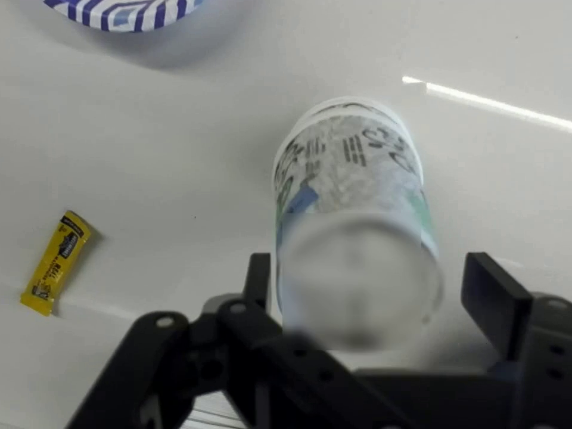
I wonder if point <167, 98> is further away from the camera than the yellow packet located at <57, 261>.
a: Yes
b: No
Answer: b
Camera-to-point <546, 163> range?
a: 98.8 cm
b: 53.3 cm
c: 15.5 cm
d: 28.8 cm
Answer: d
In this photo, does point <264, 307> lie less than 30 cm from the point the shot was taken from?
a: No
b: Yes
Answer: b
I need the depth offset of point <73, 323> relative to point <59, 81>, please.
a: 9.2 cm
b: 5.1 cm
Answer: a
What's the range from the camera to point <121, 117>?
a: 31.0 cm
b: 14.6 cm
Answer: a
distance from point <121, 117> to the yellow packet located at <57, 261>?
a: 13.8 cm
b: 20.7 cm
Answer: a
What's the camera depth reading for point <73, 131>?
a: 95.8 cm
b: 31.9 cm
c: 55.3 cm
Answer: b
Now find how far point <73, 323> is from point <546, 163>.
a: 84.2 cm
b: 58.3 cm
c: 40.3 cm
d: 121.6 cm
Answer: c
